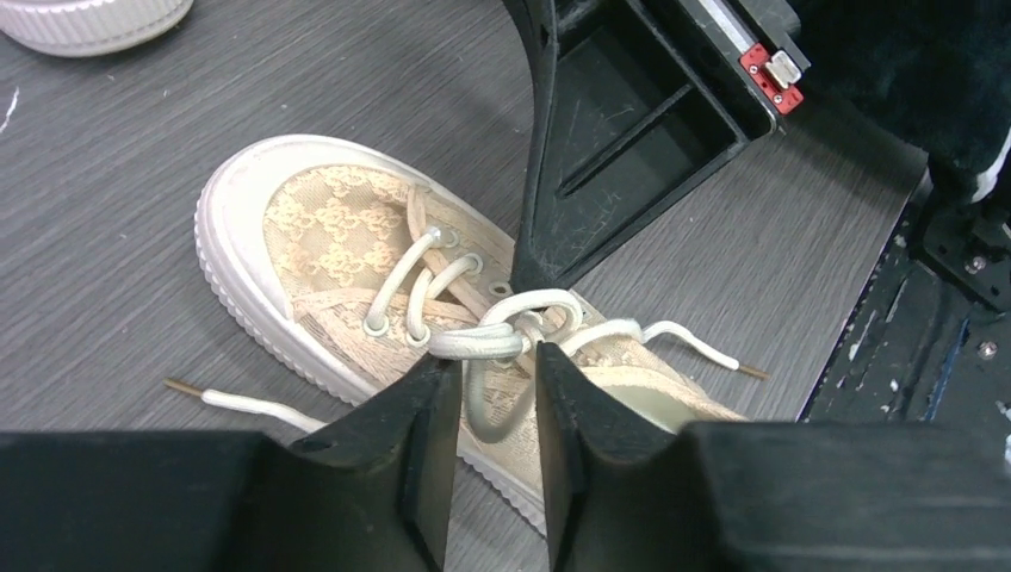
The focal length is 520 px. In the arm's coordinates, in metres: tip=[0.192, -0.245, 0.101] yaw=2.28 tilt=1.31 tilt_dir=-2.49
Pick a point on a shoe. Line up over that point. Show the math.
Shoe: at (72, 29)
Going straight down, the gripper lands at: (496, 350)
Offset right in the image ≈ -0.179 m
Offset up in the image ≈ 0.148 m
Image right, in the arm's axes = (cos(yaw), sin(yaw)) = (cos(2.28), sin(2.28)) = (-0.651, 0.759)
Image up, in the arm's axes = (-sin(yaw), cos(yaw)) = (-0.759, -0.651)
Move = offset right × image right + offset up × image up = -0.179 × (-0.651, 0.759) + 0.148 × (-0.759, -0.651) = (0.004, -0.232) m
Goal = tip + move = (0.192, -0.245) + (0.004, -0.232) = (0.196, -0.477) m
Length of the move = √(0.004² + (-0.232)²) = 0.232 m
Already lined up (within 0.02 m)? 0.232 ≥ 0.02, so no
